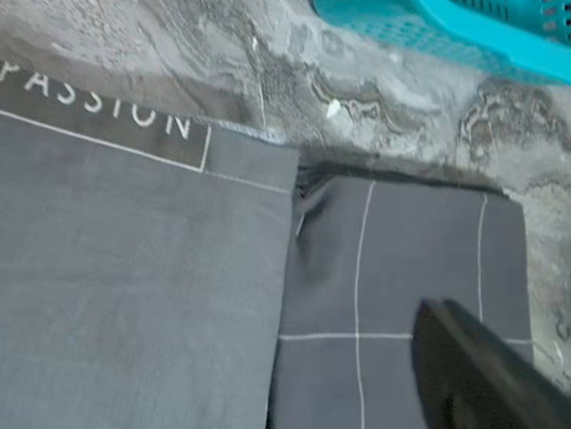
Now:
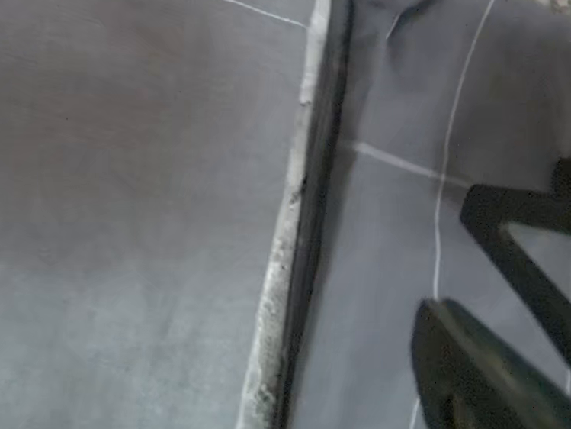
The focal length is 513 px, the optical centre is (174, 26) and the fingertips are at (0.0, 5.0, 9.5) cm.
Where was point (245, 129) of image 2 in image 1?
[253, 266]
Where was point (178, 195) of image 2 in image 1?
[212, 315]
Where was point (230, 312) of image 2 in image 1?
[248, 398]
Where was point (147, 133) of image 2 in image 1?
[191, 271]
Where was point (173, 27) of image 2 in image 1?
[205, 199]
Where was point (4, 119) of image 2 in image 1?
[100, 265]
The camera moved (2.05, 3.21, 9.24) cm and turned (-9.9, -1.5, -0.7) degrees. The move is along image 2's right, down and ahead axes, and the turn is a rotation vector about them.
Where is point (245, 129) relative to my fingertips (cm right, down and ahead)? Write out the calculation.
In image 1: (253, 266)
Lens distortion: small, but non-square pixels can throw off triangulation
Depth by eye ~ 16.2 cm
Right of the camera ~ 2.2 cm
Down from the camera ~ 3.0 cm
Offset = (right, down, depth) - fingertips = (2.2, 3.0, 16.2) - (0.0, 5.0, 9.5) = (2.2, -2.0, 6.7) cm
Between the fingers? no
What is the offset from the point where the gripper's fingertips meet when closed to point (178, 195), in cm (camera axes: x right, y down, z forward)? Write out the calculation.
In image 1: (212, 315)
Lens distortion: small
Without the rotation = (212, 315) rotated by (9.9, 1.5, 0.7) degrees = (219, 209)
Shift in x = 219 - 178 = 41 px
Pixels from centre = 219 - 174 = 45 px
Depth = (focal length * move right - pixels from centre * move ahead) / shift = (513 * 2.05 - 45 * 9.24) / 41 = (1051.65 - 415.8) / 41 = 635.85 / 41 = 15.5 cm
Right of the camera ~ 0.1 cm
Down from the camera ~ 4.8 cm
Offset = (right, down, depth) - fingertips = (0.1, 4.8, 15.5) - (0.0, 5.0, 9.5) = (0.1, -0.2, 6.0) cm
Between the fingers? no
